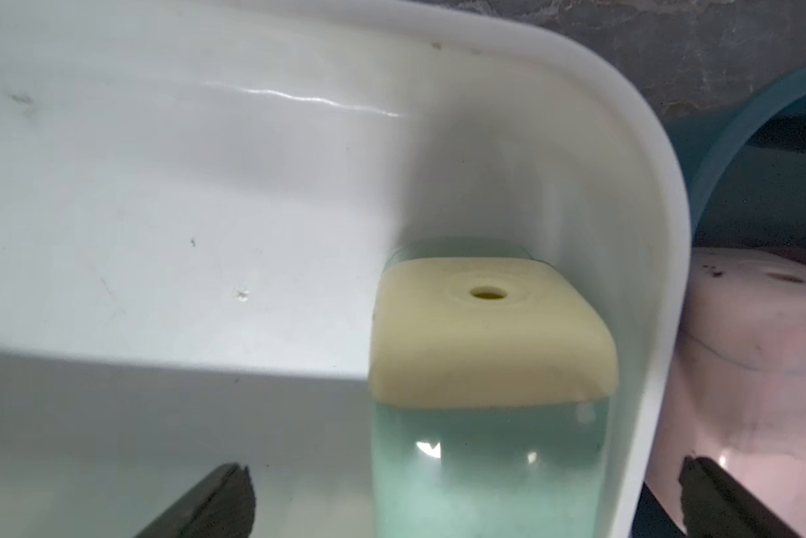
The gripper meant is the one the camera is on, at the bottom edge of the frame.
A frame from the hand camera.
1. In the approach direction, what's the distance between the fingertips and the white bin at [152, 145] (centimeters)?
It's 7.9 centimeters.
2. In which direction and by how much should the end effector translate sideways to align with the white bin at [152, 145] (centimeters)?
It comes to 10.3 centimeters to the left.
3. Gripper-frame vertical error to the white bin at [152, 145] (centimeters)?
The gripper should go 5.2 centimeters up.
